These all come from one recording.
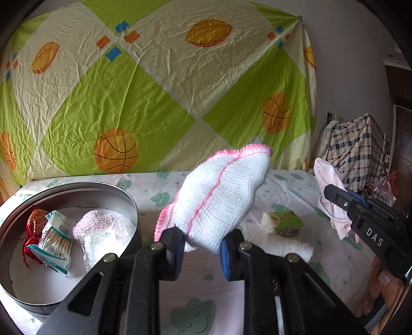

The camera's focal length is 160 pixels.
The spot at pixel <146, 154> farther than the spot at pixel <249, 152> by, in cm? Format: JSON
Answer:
{"estimate_cm": 32.4}
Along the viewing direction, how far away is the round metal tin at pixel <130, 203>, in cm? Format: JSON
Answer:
{"estimate_cm": 22.0}
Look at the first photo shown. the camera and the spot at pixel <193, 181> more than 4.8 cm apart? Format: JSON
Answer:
{"estimate": true}
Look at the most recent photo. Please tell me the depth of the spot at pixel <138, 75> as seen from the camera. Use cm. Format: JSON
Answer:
{"estimate_cm": 33.3}
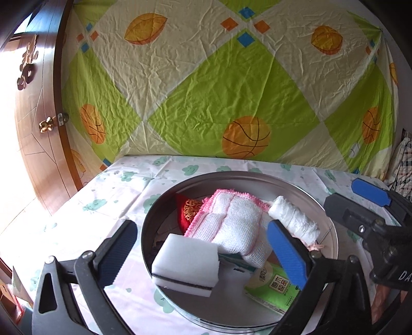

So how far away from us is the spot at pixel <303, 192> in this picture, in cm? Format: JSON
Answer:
{"estimate_cm": 23.2}
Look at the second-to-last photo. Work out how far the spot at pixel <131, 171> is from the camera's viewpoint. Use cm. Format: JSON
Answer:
{"estimate_cm": 45.8}
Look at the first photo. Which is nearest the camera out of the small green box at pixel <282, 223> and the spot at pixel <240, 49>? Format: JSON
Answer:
{"estimate": "small green box at pixel <282, 223>"}
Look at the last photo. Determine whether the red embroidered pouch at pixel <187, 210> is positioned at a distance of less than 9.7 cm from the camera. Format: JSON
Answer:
{"estimate": false}
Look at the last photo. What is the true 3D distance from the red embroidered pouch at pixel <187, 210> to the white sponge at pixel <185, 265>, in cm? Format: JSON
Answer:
{"estimate_cm": 11.5}
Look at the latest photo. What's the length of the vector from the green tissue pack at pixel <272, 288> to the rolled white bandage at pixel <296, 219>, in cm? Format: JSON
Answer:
{"estimate_cm": 9.0}
